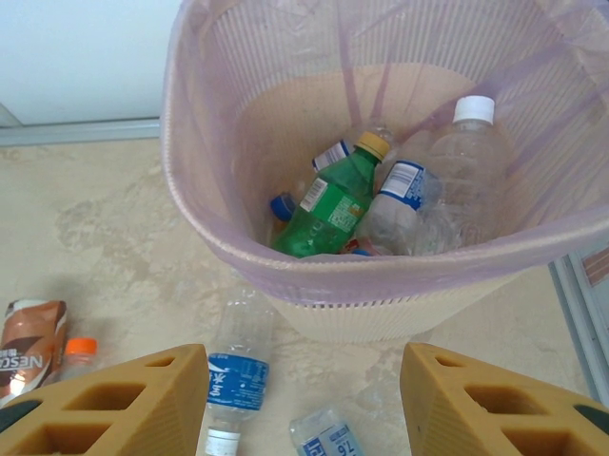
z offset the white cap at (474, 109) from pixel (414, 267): 15.1 centimetres
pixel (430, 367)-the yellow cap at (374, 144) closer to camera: pixel (430, 367)
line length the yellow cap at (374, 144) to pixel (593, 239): 22.0 centimetres
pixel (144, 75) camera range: 61.6 centimetres
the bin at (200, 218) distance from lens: 17.1 centimetres
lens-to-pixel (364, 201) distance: 34.8 centimetres
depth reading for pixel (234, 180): 30.0 centimetres
